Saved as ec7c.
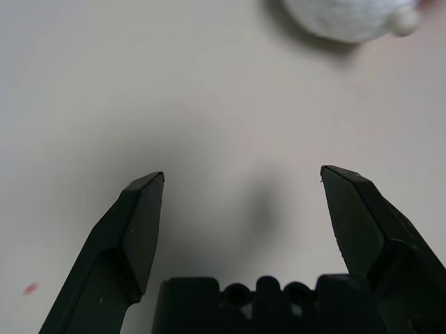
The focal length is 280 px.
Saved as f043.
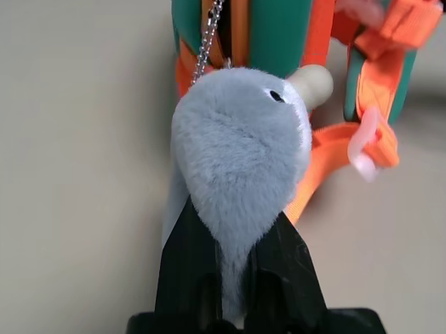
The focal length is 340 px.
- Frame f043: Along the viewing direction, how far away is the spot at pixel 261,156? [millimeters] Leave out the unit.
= 101
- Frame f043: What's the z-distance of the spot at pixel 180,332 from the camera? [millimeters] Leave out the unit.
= 61
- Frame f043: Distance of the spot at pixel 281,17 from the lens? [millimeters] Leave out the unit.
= 177
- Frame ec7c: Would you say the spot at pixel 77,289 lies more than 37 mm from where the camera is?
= yes
